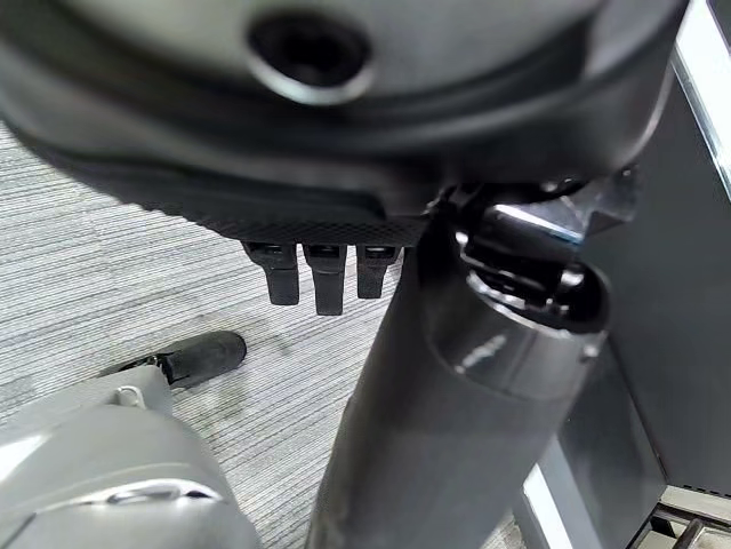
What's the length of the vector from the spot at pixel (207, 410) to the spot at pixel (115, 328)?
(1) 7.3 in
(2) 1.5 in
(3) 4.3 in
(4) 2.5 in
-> (1)
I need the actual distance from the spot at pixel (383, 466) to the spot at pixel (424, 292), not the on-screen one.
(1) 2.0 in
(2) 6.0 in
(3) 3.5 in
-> (1)
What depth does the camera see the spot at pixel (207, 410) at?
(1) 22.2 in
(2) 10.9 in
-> (1)
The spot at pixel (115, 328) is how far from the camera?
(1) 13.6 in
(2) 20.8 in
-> (2)
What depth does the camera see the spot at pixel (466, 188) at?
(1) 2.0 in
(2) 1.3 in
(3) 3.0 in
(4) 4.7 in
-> (3)
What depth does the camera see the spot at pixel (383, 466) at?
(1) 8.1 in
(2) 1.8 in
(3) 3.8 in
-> (3)
